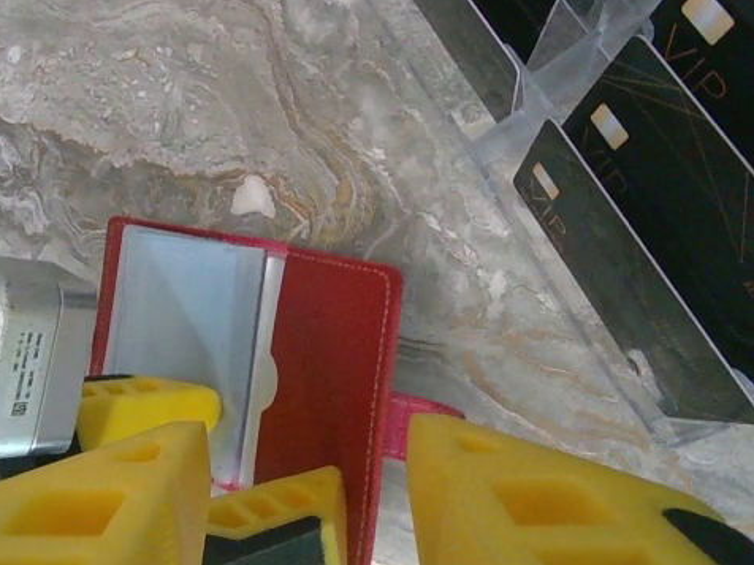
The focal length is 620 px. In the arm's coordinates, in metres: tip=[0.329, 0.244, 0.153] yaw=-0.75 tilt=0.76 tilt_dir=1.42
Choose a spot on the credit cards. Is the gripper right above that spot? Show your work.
Credit cards: at (680, 228)
Spot straight below the gripper: (494, 368)
Offset right in the image ≈ 0.057 m
Offset up in the image ≈ 0.038 m
Image right, in the arm's axes = (cos(yaw), sin(yaw)) = (cos(-0.75), sin(-0.75)) = (0.732, -0.682)
Image up, in the arm's axes = (-sin(yaw), cos(yaw)) = (0.682, 0.732)
Move = offset right × image right + offset up × image up = 0.057 × (0.732, -0.682) + 0.038 × (0.682, 0.732) = (0.068, -0.011) m
New position = tip + move = (0.329, 0.244) + (0.068, -0.011) = (0.397, 0.233) m
Length of the move = √(0.068² + (-0.011)²) = 0.069 m
Lined up (within 0.02 m)? 0.069 ≥ 0.02, so no
